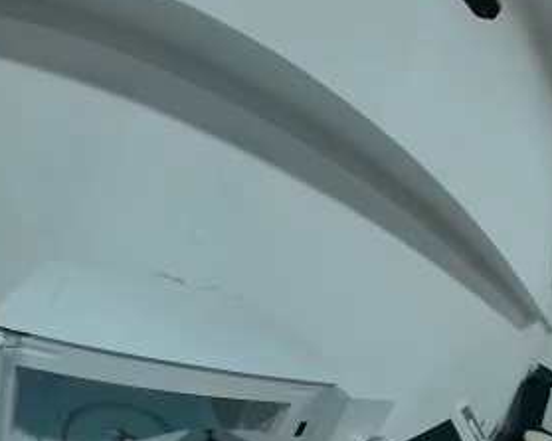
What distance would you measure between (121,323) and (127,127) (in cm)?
49.4

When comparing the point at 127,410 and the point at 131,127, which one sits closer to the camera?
the point at 127,410

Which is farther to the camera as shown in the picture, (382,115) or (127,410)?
(382,115)

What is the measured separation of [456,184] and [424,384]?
3.005 ft

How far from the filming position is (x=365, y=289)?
0.976 meters

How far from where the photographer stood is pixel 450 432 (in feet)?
0.448

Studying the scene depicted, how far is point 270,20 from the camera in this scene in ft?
1.935

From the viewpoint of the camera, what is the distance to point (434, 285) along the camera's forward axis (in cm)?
119.4

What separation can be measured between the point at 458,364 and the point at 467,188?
0.983 meters

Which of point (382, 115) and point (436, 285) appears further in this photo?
point (436, 285)

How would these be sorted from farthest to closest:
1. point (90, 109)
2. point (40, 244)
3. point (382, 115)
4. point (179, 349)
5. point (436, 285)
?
1. point (436, 285)
2. point (382, 115)
3. point (90, 109)
4. point (40, 244)
5. point (179, 349)

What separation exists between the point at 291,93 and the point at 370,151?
0.944 ft

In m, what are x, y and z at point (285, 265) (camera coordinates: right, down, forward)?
(0.029, 0.121, 0.814)

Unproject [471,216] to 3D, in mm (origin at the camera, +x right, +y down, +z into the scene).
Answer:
(673, -37, 1004)

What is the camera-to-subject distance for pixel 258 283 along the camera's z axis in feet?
2.528

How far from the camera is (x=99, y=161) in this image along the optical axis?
0.572m

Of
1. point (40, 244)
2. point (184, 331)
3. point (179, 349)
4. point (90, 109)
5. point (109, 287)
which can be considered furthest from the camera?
point (90, 109)

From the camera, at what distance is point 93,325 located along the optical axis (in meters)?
0.226

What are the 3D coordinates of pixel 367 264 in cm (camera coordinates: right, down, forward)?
(29.5, 13.3, 97.3)

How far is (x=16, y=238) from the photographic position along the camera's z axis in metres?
0.475

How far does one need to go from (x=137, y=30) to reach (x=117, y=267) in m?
0.549

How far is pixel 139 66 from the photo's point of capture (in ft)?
2.019

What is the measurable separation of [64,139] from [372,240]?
0.901m
